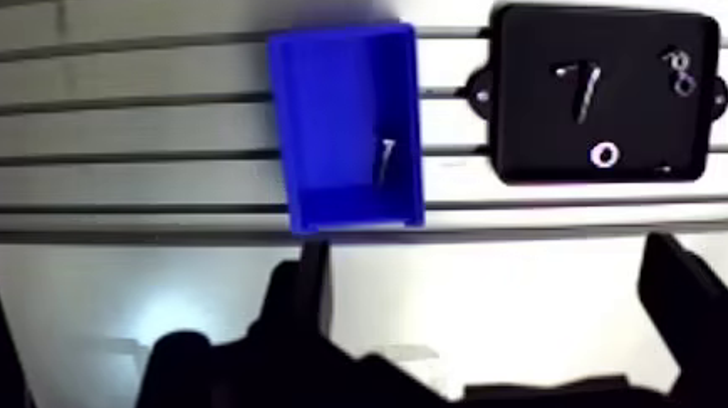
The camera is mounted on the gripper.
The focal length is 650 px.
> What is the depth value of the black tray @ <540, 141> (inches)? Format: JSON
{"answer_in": 20.9}
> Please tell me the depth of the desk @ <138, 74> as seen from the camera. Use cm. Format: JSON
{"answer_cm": 51.6}
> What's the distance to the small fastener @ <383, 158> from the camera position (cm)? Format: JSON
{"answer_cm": 53.2}
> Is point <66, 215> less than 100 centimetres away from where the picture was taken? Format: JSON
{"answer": true}
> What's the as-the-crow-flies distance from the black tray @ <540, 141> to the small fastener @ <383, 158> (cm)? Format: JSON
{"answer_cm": 13.5}
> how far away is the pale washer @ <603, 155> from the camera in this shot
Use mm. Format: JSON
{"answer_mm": 536}
